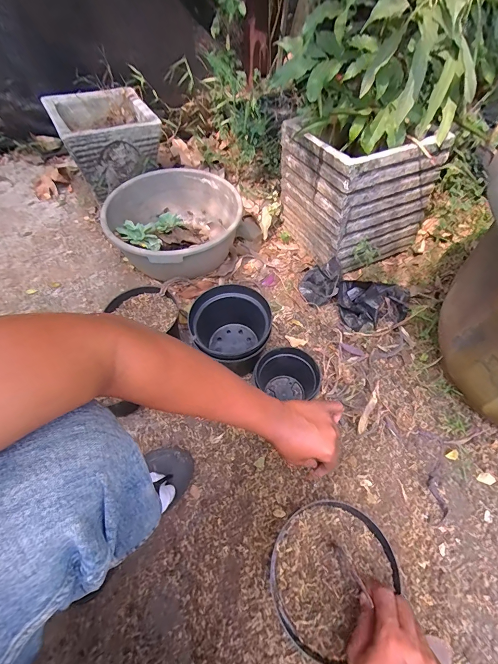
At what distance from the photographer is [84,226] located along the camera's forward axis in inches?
46.54

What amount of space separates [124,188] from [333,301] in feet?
2.299

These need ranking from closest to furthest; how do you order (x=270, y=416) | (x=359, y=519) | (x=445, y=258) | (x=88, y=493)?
(x=88, y=493) → (x=270, y=416) → (x=359, y=519) → (x=445, y=258)

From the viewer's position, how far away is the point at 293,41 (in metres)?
0.760

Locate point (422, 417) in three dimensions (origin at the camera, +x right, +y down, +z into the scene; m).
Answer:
(0.387, 0.191, 0.750)

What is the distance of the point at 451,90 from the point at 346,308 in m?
0.532

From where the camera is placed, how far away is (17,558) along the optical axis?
0.208 metres

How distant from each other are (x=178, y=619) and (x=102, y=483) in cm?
47.9

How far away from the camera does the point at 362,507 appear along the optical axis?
21.65 inches

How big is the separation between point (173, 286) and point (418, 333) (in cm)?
67.3

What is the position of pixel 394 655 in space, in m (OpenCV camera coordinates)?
(0.145, 0.323, 0.335)

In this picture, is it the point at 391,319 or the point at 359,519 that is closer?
the point at 359,519

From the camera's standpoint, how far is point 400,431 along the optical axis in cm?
73.1

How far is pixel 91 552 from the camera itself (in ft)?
0.783

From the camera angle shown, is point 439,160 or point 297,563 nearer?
point 297,563

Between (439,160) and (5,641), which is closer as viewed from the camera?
(5,641)

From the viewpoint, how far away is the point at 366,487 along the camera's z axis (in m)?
0.571

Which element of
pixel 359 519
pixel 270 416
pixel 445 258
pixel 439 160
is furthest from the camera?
pixel 445 258

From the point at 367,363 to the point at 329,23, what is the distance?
0.747 meters

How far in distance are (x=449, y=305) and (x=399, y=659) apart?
618 millimetres

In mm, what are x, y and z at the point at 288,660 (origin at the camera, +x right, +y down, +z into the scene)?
(55, 451, 462)

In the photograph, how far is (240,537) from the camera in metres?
0.568

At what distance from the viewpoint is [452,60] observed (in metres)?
0.684
